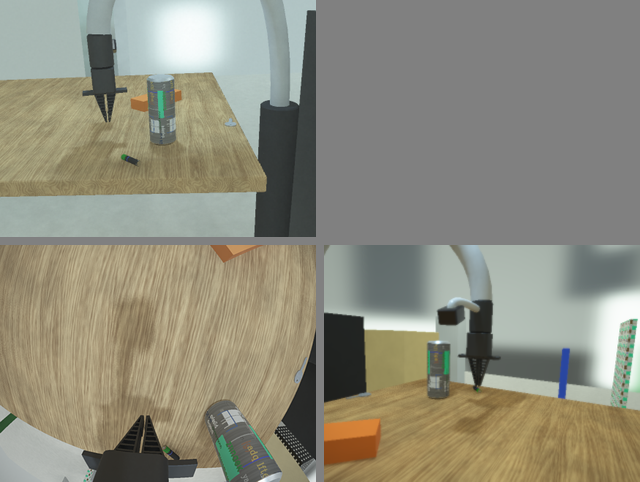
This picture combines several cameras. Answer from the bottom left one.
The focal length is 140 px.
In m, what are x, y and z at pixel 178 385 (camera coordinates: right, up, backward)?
(0.027, -0.028, -0.183)

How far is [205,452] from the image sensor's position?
0.741ft

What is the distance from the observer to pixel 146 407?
19.5 centimetres

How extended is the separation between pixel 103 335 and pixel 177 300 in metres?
0.10

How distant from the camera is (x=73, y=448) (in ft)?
4.66

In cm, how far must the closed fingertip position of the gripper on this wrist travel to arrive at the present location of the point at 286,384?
24.4

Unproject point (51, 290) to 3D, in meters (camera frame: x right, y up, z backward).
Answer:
(-0.152, 0.103, -0.146)

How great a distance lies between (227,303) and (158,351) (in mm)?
103

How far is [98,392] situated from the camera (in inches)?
7.50

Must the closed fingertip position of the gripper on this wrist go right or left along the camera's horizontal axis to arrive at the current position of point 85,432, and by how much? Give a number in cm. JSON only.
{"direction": "left", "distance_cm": 11.8}

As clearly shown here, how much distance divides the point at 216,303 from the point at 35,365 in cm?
28.7

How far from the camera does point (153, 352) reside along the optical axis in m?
0.17

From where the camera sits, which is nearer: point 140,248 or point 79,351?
point 140,248

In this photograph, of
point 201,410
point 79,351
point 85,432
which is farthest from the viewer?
point 85,432

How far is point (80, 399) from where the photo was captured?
0.641 ft

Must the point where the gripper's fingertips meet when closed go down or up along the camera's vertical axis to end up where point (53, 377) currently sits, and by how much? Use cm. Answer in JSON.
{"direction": "up", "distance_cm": 3.8}

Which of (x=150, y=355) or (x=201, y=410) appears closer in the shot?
(x=150, y=355)

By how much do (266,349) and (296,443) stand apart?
1.89m

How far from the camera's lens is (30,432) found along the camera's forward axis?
1.44 metres

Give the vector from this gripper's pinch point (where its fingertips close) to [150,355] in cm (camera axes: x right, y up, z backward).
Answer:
(0.4, 7.1, -2.4)

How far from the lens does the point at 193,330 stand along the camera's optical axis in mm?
162

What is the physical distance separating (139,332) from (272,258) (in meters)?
0.23

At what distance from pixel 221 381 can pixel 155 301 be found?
0.13 metres

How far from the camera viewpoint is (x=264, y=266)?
12.8 cm

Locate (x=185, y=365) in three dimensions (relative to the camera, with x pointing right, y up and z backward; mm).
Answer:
(34, -3, -175)

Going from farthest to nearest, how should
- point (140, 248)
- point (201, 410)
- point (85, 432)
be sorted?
point (85, 432), point (201, 410), point (140, 248)
